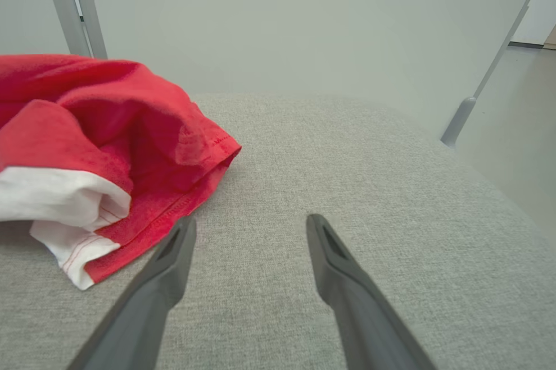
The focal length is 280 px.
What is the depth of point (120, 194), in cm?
14.9
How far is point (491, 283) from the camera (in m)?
0.170
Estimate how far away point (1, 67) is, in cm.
14.3
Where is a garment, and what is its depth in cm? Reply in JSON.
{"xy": [59, 141], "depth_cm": 13.5}
